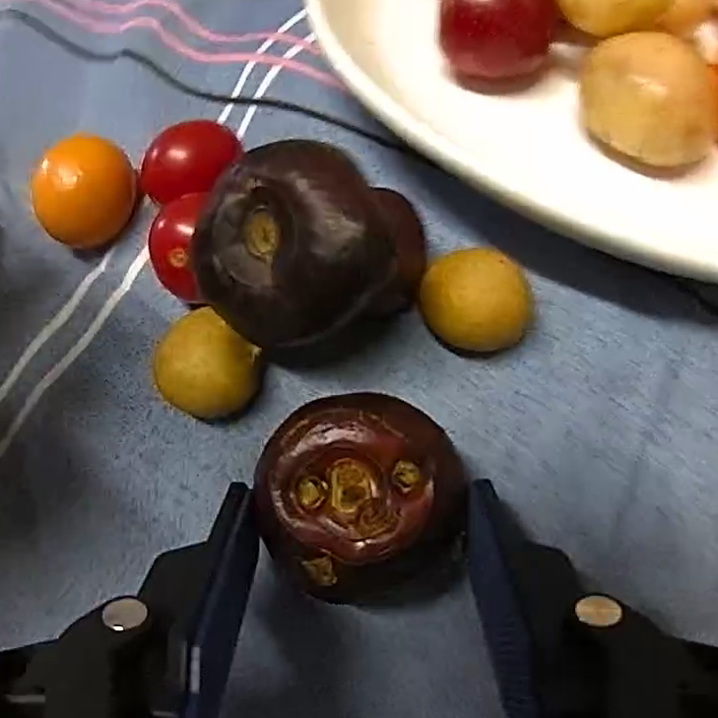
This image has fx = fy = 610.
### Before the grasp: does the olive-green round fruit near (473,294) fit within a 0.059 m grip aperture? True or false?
true

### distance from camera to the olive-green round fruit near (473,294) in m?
about 0.137 m

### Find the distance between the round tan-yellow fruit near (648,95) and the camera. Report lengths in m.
about 0.143 m

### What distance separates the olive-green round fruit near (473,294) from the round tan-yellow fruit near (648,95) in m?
about 0.078 m

